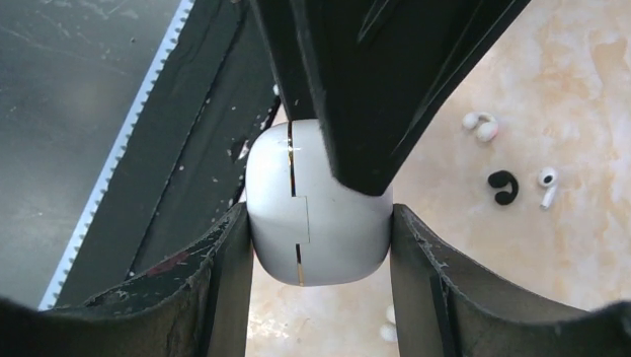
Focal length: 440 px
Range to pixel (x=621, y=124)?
328 mm.
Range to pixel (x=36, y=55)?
437 mm.
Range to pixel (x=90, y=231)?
401 mm.
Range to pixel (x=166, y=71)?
406 mm.
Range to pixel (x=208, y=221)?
386 mm.
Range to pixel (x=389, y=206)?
135 mm.
